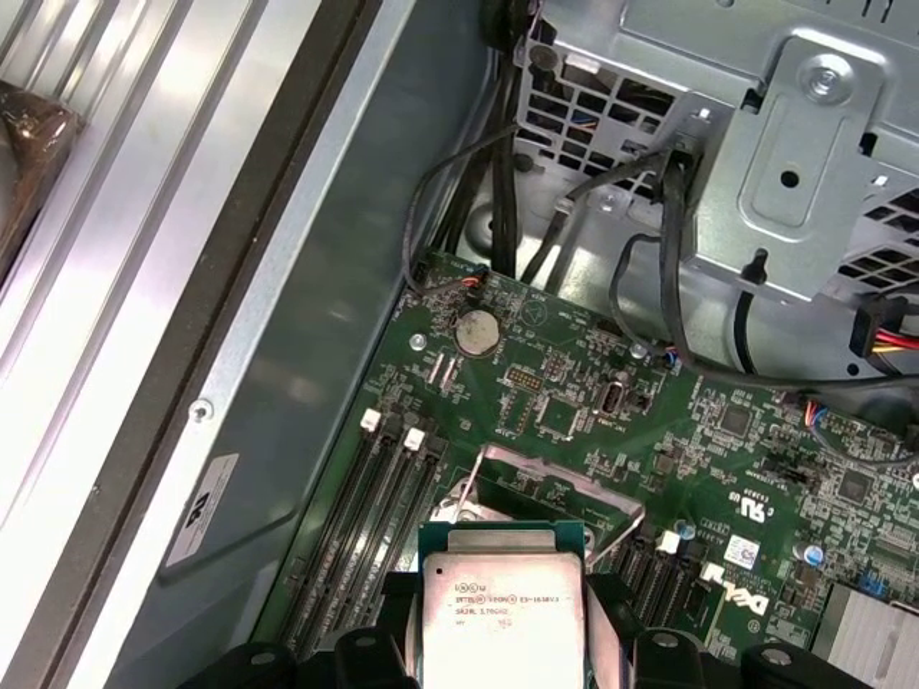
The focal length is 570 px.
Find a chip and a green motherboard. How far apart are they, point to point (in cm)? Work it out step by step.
Chip: pixel (856, 484), depth ≈ 24.9 cm
Green motherboard: pixel (761, 520), depth ≈ 24.9 cm
Difference across the image ≈ 4.5 cm
Depth difference = 24.9 - 24.9 = 0.0 cm
Distance = √(difference across the image² + depth difference²) = √(4.5² + 0.0²) = 4.5 cm
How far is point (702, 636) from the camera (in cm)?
24.4
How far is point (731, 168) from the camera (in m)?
0.183
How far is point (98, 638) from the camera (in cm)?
10.8
